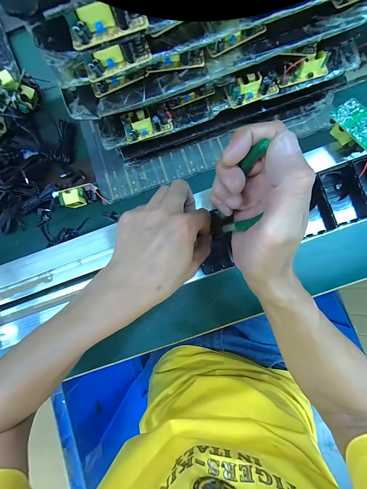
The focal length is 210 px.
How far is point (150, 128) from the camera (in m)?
0.267
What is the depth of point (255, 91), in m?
0.260
